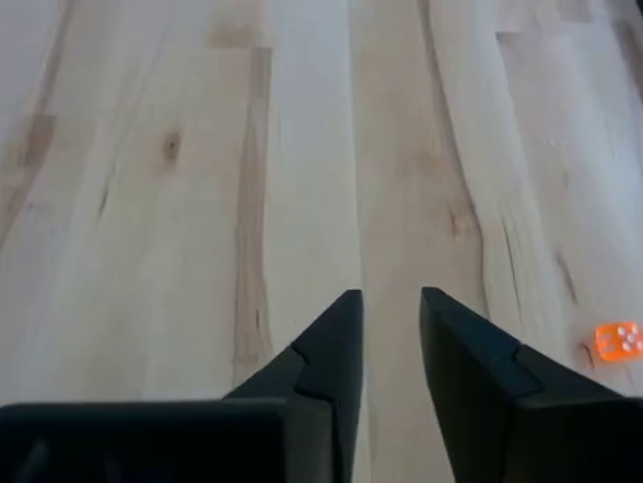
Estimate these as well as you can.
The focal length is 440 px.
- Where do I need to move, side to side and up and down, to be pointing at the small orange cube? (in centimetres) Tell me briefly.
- 10.2 cm right and 4.7 cm down.
